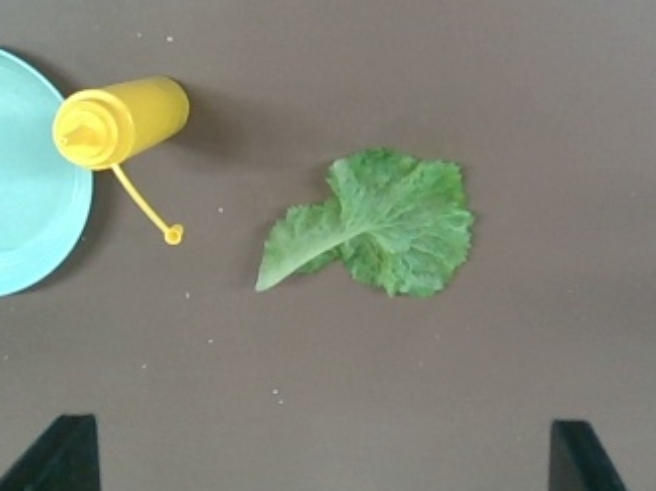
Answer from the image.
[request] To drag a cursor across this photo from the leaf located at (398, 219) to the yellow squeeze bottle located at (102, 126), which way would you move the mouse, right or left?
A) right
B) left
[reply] B)
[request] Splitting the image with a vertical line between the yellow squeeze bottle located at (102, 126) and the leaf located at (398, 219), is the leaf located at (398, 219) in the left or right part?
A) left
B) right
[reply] B)
